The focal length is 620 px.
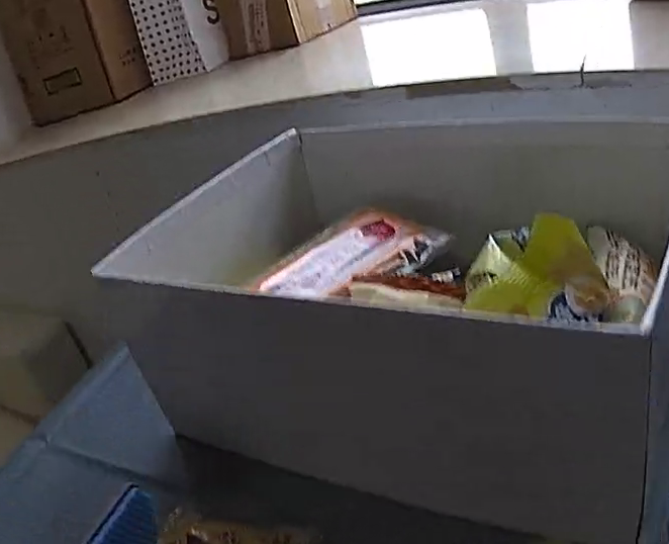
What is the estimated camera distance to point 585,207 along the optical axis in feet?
1.196

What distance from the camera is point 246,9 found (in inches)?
33.71

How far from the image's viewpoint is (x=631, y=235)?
354mm

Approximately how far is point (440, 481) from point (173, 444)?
18.7 centimetres

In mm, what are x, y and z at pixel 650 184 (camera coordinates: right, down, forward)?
(186, -54, 333)

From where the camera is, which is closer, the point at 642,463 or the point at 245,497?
the point at 642,463

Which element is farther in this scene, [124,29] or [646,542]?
[124,29]

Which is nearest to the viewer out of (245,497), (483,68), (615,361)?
(615,361)

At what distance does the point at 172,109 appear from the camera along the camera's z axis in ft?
2.194

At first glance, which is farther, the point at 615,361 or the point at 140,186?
the point at 140,186

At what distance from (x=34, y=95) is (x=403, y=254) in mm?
855

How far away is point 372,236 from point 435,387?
0.175 meters

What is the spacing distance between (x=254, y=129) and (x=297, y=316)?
0.357 meters

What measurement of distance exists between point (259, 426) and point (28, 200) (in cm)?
64.1

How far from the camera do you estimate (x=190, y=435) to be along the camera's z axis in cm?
37.2

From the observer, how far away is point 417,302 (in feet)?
0.994

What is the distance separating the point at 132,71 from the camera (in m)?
0.893

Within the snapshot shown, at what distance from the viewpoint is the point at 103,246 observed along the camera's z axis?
76.0cm

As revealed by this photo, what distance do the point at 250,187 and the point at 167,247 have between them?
85mm

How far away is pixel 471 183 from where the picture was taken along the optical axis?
402 mm

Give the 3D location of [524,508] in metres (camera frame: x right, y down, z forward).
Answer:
(0.079, 0.100, 0.240)

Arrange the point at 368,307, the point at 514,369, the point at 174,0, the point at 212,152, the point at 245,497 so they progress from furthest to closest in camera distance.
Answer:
the point at 174,0
the point at 212,152
the point at 245,497
the point at 368,307
the point at 514,369

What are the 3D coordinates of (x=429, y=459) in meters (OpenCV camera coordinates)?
(0.040, 0.080, 0.254)
